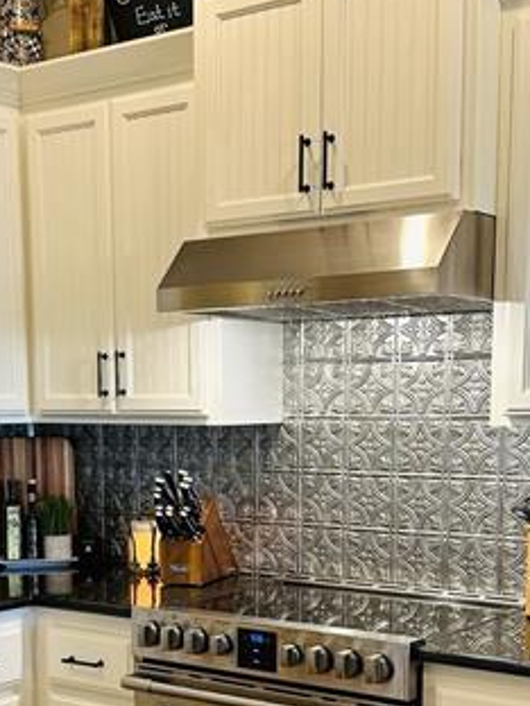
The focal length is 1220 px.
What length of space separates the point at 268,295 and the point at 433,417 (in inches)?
25.7

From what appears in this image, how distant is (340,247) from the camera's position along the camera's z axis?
2831 mm

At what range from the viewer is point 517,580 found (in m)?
3.12

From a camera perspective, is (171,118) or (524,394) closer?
(524,394)

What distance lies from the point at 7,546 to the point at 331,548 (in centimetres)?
103

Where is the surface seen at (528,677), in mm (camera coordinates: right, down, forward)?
(548, 672, 2478)

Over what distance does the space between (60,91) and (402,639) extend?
1946mm

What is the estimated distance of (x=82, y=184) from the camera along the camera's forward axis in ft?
11.9

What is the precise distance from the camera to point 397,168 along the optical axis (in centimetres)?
286

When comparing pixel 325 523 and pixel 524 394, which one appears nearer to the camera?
pixel 524 394

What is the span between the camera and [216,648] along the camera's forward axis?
2.87 meters

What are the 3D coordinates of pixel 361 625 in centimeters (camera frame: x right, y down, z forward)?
(22, 63, 276)

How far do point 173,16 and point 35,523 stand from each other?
156cm

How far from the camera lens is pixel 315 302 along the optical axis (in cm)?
283

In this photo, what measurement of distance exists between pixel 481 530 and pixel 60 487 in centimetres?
144

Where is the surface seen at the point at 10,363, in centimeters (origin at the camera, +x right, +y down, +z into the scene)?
(-76, 3, 365)

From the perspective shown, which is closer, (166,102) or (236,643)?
(236,643)

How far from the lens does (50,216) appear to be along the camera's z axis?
3.68 metres

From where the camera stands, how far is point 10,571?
11.9ft

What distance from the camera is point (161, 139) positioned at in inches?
136

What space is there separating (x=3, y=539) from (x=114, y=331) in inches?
30.7
